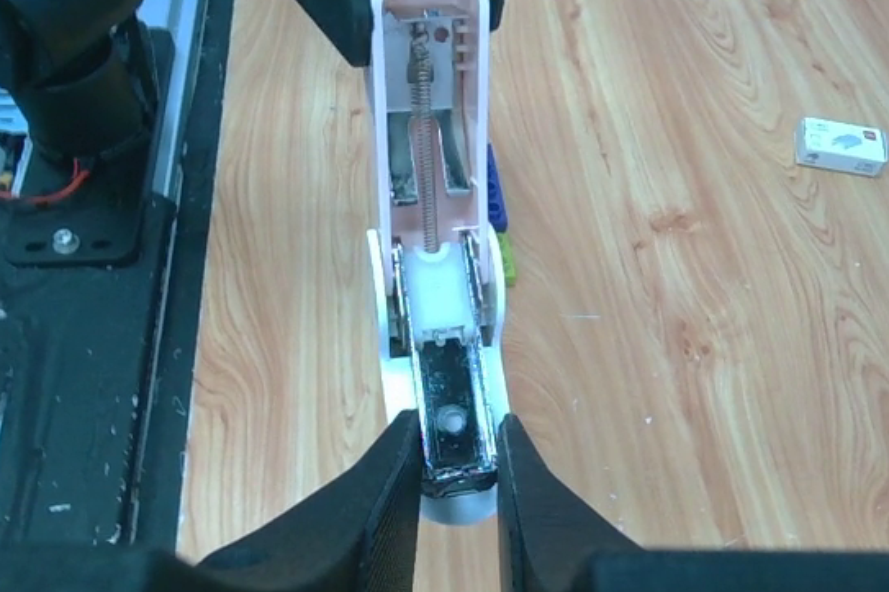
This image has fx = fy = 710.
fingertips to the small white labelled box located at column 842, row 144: 16.9 in.
